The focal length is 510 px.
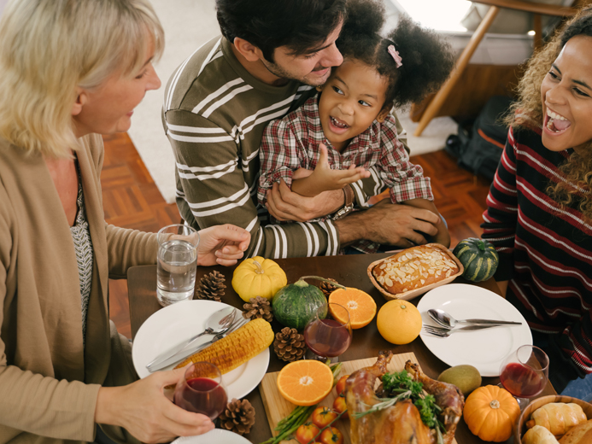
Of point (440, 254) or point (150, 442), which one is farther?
point (440, 254)

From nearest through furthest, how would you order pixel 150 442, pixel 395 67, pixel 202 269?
pixel 150 442 < pixel 202 269 < pixel 395 67

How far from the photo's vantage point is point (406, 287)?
143cm

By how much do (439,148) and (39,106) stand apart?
11.3 feet

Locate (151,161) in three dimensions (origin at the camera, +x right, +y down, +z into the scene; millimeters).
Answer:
(-965, -403, 3450)

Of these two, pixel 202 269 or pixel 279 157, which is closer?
pixel 202 269

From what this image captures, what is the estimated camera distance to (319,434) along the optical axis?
105cm

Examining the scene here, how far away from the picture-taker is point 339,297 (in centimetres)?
136

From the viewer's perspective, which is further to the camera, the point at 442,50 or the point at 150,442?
the point at 442,50

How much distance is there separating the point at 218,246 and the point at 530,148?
44.9 inches

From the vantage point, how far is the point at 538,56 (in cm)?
181

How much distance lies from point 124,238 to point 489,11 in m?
3.18

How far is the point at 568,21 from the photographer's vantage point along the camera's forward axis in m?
1.65

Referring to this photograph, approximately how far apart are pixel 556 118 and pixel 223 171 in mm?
1069

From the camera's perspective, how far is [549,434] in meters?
1.02

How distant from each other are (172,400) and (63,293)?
1.30 feet

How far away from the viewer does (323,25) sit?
1432 mm

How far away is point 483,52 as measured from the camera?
384 cm

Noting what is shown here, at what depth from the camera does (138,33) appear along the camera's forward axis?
105 cm

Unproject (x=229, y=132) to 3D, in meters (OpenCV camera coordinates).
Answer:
(-0.21, -0.28, 1.62)

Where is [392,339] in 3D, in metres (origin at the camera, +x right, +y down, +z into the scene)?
(0.25, 0.30, 1.29)

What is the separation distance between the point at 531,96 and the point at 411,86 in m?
0.42

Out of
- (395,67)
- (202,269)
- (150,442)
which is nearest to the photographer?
(150,442)
